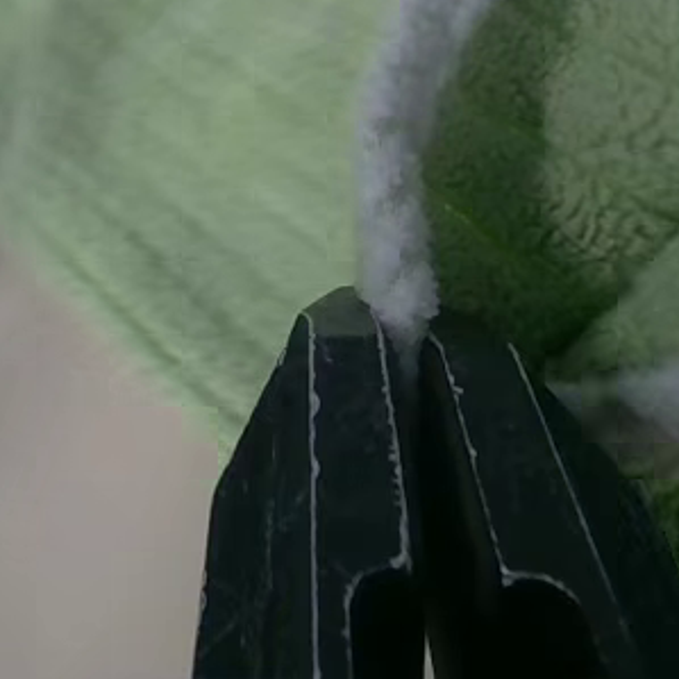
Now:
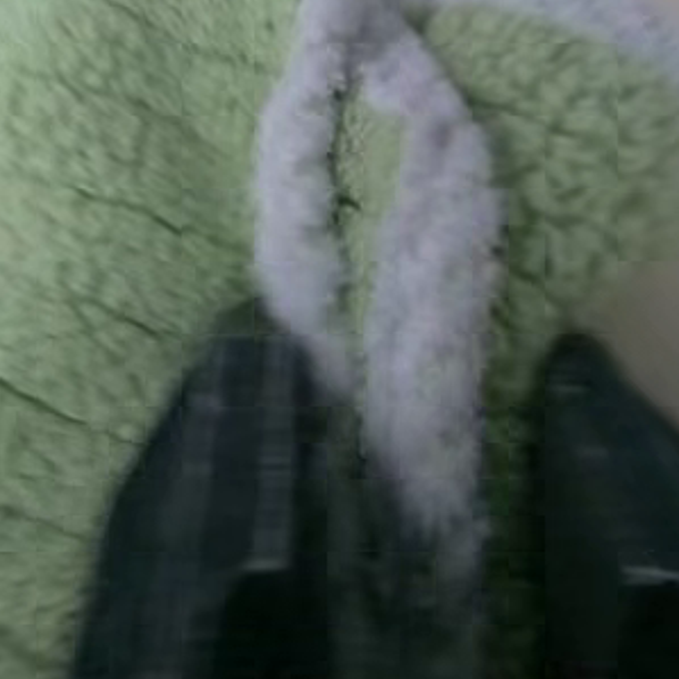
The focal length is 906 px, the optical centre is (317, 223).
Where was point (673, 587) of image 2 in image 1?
on the gripper
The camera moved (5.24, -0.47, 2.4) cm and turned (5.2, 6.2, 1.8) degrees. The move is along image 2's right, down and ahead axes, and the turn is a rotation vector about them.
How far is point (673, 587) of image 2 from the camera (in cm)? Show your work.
In image 1: it moves with the camera, so can't triangulate
Depth by eye ≈ 6.4 cm
